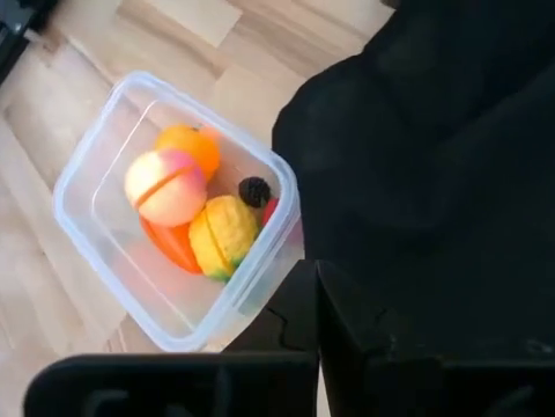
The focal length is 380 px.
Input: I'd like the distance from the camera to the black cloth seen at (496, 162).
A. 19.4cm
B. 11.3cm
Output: A. 19.4cm
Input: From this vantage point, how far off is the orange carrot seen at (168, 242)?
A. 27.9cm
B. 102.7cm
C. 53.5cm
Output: A. 27.9cm
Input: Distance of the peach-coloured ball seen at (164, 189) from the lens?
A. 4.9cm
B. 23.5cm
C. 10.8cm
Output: B. 23.5cm
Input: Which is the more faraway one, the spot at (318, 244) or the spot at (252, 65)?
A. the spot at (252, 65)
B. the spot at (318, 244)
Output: A. the spot at (252, 65)
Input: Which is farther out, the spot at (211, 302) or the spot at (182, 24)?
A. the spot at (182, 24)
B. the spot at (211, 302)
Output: A. the spot at (182, 24)
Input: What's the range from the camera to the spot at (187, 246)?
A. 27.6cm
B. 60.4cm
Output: A. 27.6cm
